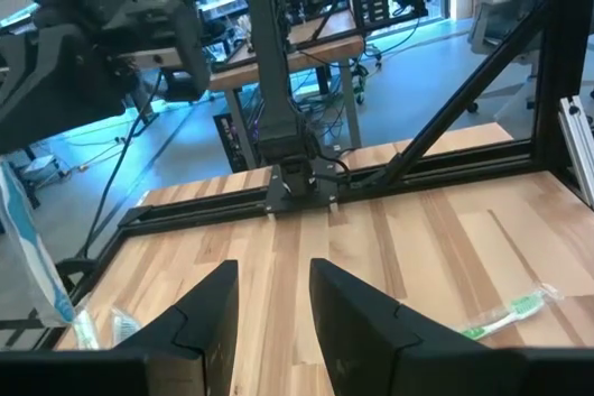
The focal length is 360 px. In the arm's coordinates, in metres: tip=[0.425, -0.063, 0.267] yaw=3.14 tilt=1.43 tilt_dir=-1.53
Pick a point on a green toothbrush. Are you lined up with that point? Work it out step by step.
Green toothbrush: at (527, 306)
Where the gripper would land if lowered straight down: below the image
Gap right in the image ~ 0.208 m
Gap up in the image ~ 0.182 m
Image right, in the arm's axes = (cos(yaw), sin(yaw)) = (cos(3.14), sin(3.14)) = (-1.000, 0.002)
Image up, in the arm's axes = (-sin(yaw), cos(yaw)) = (-0.002, -1.000)
Move = gap right * image right + gap up * image up = 0.208 * (-1.000, 0.002) + 0.182 * (-0.002, -1.000) = (-0.208, -0.182) m
Target = tip + move = (0.425, -0.063) + (-0.208, -0.182) = (0.217, -0.245) m
Length of the move = sqrt((-0.208)**2 + (-0.182)**2) = 0.276 m
Lined up (within 0.02 m)? 0.276 >= 0.02, so no
